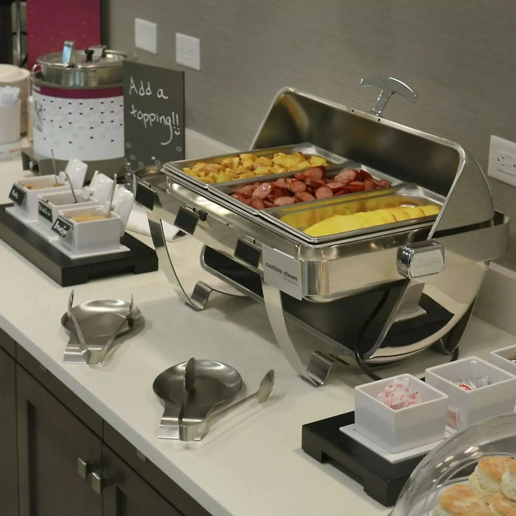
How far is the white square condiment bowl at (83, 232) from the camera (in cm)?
184.1
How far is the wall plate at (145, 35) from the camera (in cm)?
249.2
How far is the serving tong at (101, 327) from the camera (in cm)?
148.0
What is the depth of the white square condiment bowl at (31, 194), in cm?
199.7
